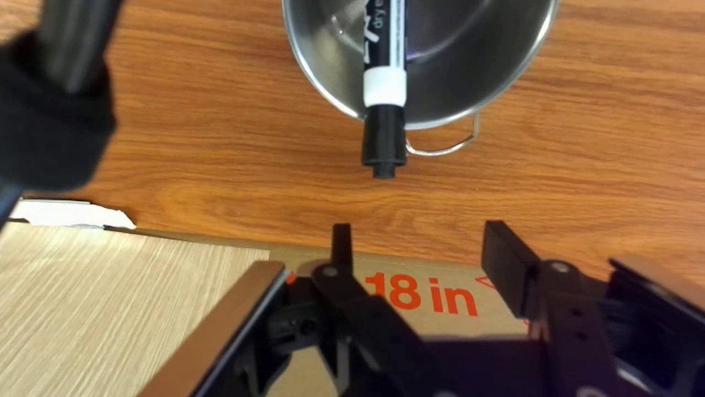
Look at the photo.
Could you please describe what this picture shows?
A black gripper is positioned above a wood-grain surface on which a dry-erase marker rests across the rim of a round metal container, with brown material printed with red lettering below.
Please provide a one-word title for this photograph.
Workspace
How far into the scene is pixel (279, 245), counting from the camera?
32.5 cm.
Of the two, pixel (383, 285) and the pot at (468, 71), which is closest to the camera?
The pot at (468, 71).
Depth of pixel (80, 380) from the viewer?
23.3 cm.
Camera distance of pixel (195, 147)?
26.9 cm.
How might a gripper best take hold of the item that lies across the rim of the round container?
Grip it gently around its barrel.
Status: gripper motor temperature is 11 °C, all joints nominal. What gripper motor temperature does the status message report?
11 °C
